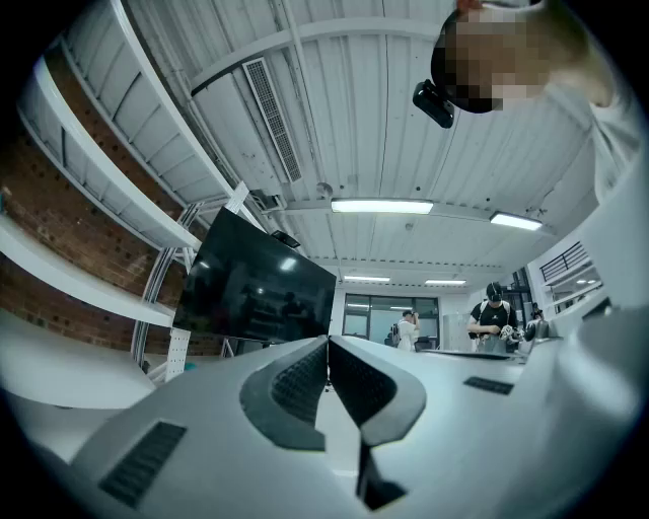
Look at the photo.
<question>The spot at [201, 229] to the spot at [433, 331], how far (feet)? Round it. Number only.</question>
<answer>20</answer>
<question>Can you estimate how far the spot at [317, 186] is from the spot at [348, 283] (feet)? Round it. Number only.</question>
<answer>12</answer>
<question>Tell me the distance from the viewpoint to the spot at [317, 186]. Answer in feet. Round it. Number only.</question>
<answer>5</answer>
<question>For this image, is the spot at [433, 331] less than 10 ft away from the camera?</question>
<answer>No.</answer>
<question>What's the distance from my viewpoint to the spot at [227, 152] (feet)? Round it. Number only.</question>
<answer>4</answer>
<question>What's the range from the camera to the spot at [348, 283] (feet)? Round it. Number only.</question>
<answer>16</answer>
<question>Tell me the distance from the viewpoint to the spot at [201, 229]. Answer in feet. Round it. Number only.</question>
<answer>4</answer>
<question>Could you check if the spot at [234, 307] is closer to the camera than 6.3 ft?</question>
<answer>Yes.</answer>
